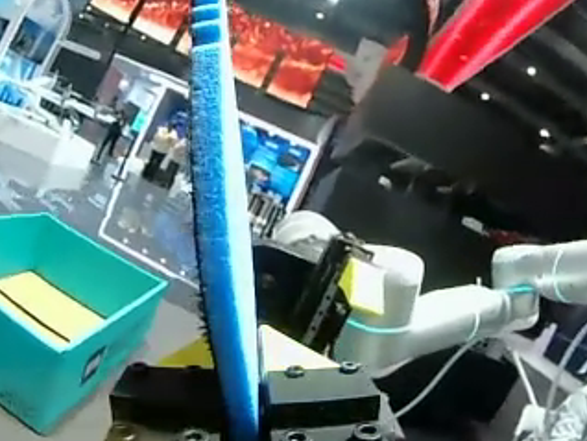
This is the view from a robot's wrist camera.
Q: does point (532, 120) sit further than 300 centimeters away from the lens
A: yes
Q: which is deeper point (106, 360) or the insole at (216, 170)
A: point (106, 360)
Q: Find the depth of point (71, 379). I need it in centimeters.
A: ~38.6 centimeters
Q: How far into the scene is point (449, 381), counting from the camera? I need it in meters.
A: ~2.349 meters
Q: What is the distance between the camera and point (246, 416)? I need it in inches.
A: ~3.0 inches
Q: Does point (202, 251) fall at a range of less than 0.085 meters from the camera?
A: yes
